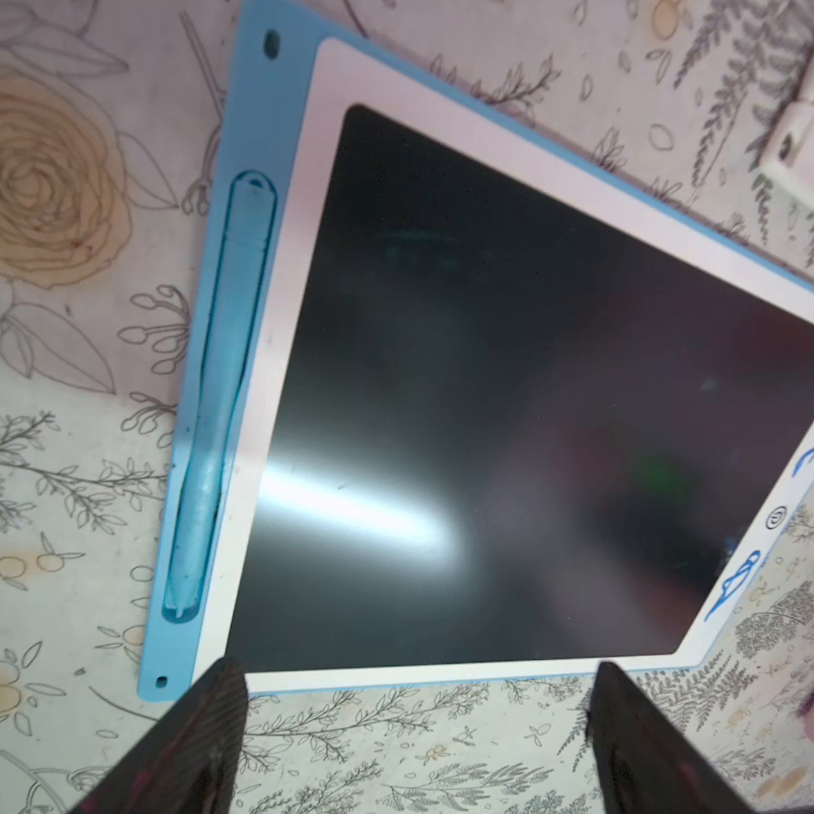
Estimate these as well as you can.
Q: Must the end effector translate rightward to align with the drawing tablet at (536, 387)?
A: yes
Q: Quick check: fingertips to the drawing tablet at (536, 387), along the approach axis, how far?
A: Approx. 8.2 cm.
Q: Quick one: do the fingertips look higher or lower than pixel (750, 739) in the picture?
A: Higher.
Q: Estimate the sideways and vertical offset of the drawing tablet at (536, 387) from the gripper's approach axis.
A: 3.6 cm right, 2.3 cm up.
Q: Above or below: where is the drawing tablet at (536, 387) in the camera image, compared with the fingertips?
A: Above.
